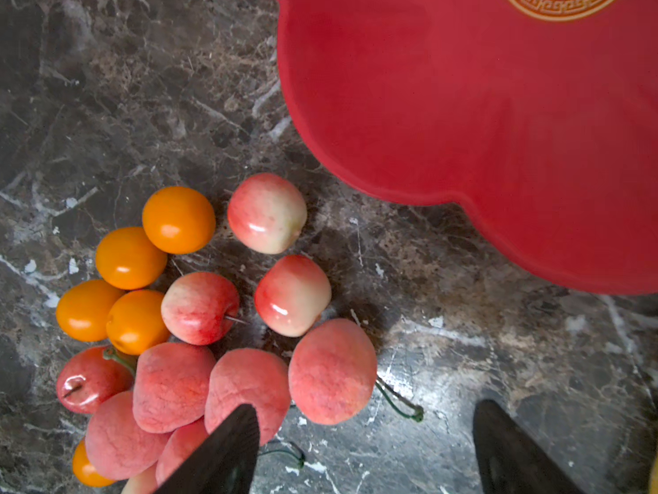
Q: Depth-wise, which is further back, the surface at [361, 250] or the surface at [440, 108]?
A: The surface at [361, 250].
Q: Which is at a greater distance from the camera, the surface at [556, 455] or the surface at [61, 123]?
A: The surface at [61, 123].
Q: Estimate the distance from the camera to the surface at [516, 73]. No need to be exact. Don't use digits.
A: Twelve centimetres.
